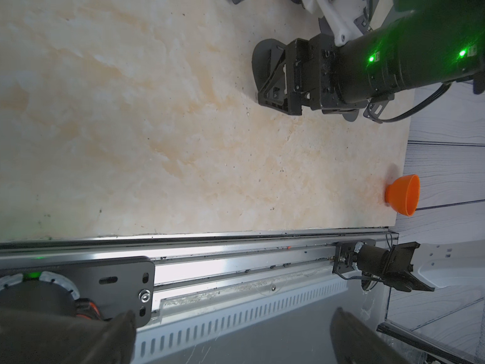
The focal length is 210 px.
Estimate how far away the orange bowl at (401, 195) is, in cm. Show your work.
Actual size ≈ 9.6 cm
Edges: (399, 212), (405, 176)
Size in pixels = √((405 − 399)² + (212 − 176)²) = 36 px
Distance from the camera = focal length × actual size ÷ size in pixels = 210 × 9.6 ÷ 36 = 56.0 cm
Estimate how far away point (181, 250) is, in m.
0.258
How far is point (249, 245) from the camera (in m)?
0.323
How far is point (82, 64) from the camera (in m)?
0.185
